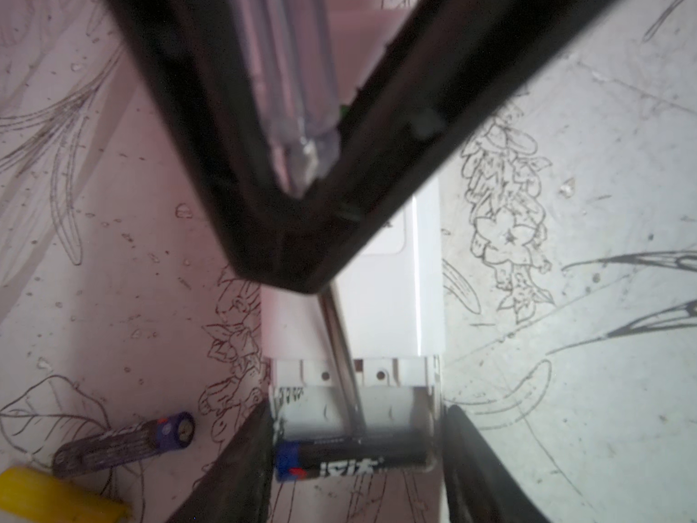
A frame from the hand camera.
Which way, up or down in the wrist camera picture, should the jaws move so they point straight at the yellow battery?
Down
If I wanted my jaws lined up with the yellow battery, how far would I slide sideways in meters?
Left: 0.106m
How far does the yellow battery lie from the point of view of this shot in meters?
0.098m
